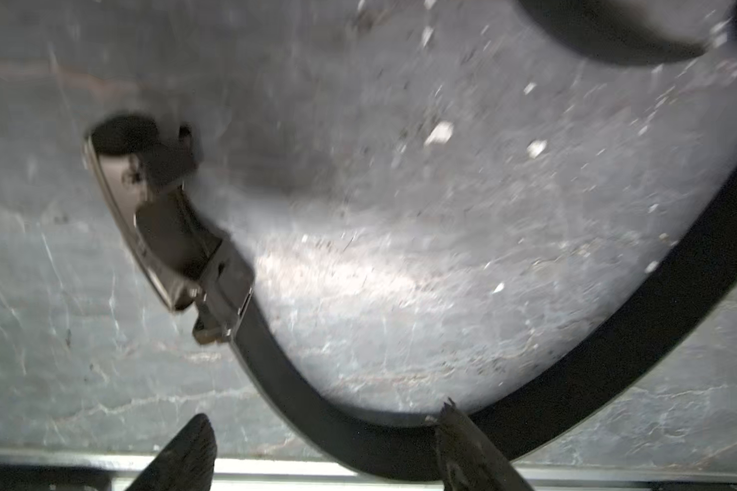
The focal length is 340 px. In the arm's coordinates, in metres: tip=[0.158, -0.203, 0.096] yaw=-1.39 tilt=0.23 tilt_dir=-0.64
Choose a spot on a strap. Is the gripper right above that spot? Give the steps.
Strap: pixel (625, 324)
Spot straight below the gripper: (298, 301)
Offset right in the picture ≈ 0.196 m
Offset up in the picture ≈ -0.026 m
Picture right, in the arm's axes = (cos(yaw), sin(yaw)) = (cos(-1.39), sin(-1.39)) = (0.180, -0.984)
Picture up, in the arm's axes = (-sin(yaw), cos(yaw)) = (0.984, 0.180)
Move = offset right × picture right + offset up × picture up = 0.196 × (0.180, -0.984) + (-0.026) × (0.984, 0.180) = (0.010, -0.198) m
Target = tip + move = (0.158, -0.203) + (0.010, -0.198) = (0.168, -0.401) m
Length of the move = √(0.010² + (-0.198)²) = 0.198 m
Lined up (within 0.02 m)? 0.198 ≥ 0.02, so no
